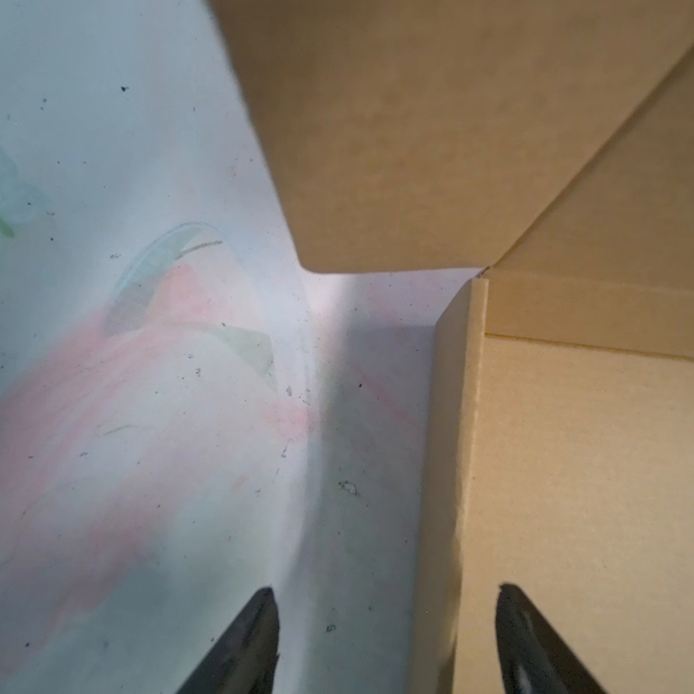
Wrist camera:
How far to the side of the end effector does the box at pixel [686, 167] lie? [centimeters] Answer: right: 5
